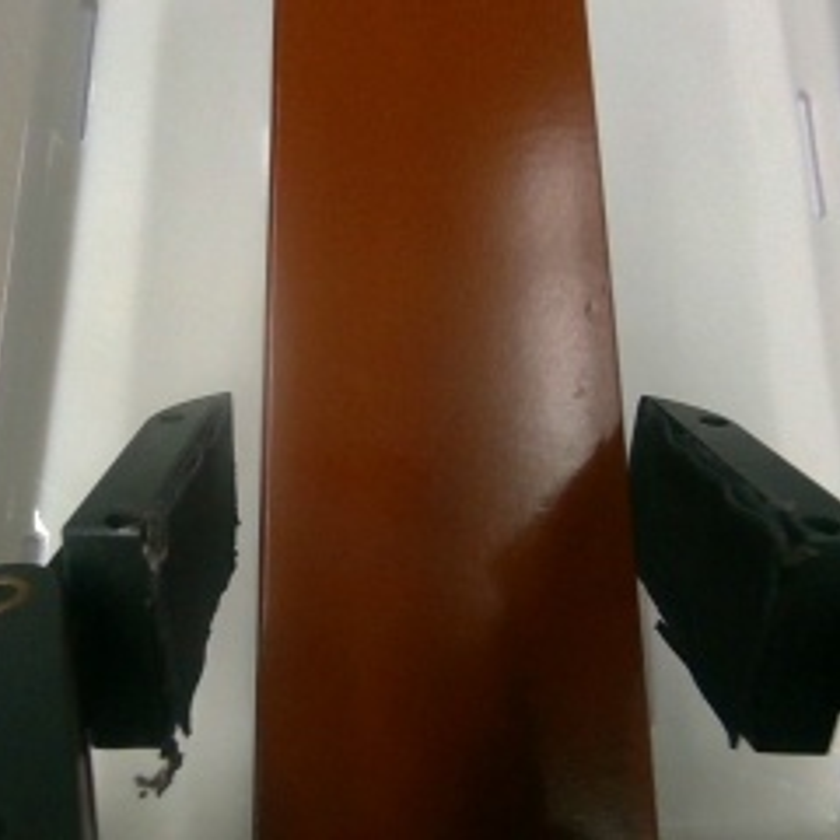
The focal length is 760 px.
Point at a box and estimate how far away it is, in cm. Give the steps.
Location: (439, 435)
Opposite edges: (267, 420), (621, 420)
Size in pixels = 621 - 267 = 354 px
Actual size ~ 4.1 cm
Distance = focal length * actual size / size in pixels = 760 * 4.1 / 354 = 8.8 cm
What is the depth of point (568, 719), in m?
0.08
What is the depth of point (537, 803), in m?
0.08
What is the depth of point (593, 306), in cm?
9.0
